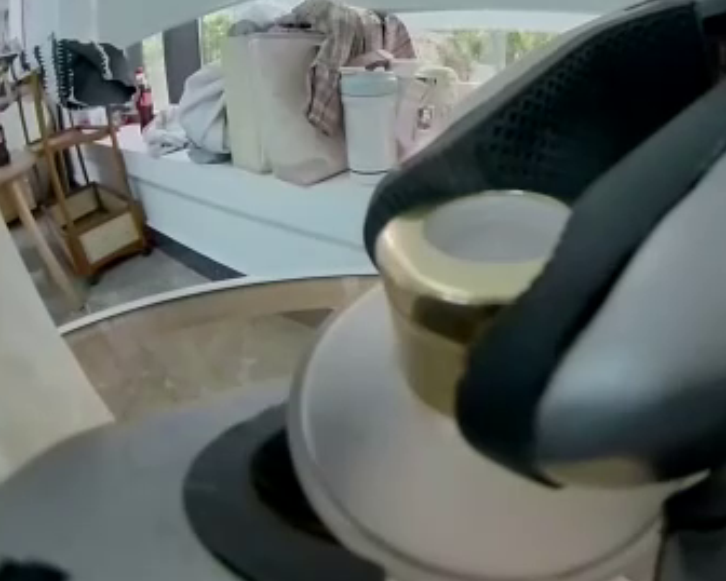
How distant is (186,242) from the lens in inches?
42.73

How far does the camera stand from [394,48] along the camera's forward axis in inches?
19.66

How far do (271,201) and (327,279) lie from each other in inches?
18.34

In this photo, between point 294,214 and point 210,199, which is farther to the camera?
point 210,199

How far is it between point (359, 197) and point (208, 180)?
44.4cm

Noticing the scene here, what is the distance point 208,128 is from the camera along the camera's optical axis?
0.638 metres

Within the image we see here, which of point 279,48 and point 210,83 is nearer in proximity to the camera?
point 279,48

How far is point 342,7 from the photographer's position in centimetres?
45.2

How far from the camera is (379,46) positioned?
48.1cm

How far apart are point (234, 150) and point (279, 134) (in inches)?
7.04

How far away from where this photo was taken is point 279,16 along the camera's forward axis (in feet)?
1.719

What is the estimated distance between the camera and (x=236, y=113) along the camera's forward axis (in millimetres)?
579

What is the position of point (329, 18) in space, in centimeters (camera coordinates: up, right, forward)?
(44.3, -9.4, 45.2)

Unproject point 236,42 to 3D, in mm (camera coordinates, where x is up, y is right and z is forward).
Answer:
(407, -258, 492)

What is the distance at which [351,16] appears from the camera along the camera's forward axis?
1.481 ft

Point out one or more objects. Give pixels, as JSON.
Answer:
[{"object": "gold cap", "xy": [435, 292]}]

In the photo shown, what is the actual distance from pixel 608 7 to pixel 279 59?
0.546 m
